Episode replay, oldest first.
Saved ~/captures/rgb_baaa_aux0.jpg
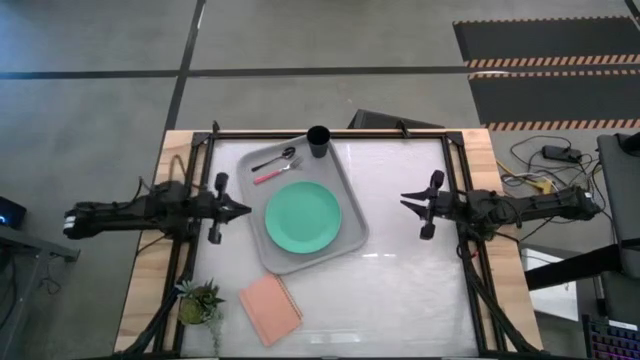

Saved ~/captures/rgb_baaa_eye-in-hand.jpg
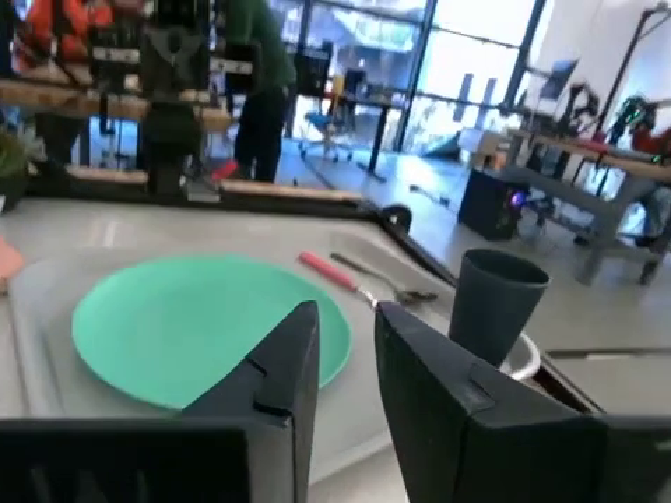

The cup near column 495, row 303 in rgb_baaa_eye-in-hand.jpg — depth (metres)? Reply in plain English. It's about 0.4m away.
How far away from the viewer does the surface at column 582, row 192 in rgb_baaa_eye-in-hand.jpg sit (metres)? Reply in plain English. The depth is 3.3m.
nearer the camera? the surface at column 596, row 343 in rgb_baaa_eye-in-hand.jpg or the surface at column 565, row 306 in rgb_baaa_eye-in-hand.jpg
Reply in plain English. Going with the surface at column 596, row 343 in rgb_baaa_eye-in-hand.jpg.
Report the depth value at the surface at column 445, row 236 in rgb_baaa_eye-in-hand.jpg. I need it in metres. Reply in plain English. Roughly 3.5m from the viewpoint.
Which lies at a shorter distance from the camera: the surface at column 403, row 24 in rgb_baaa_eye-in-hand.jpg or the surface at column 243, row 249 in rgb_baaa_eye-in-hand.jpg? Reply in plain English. The surface at column 243, row 249 in rgb_baaa_eye-in-hand.jpg is the nearer one.
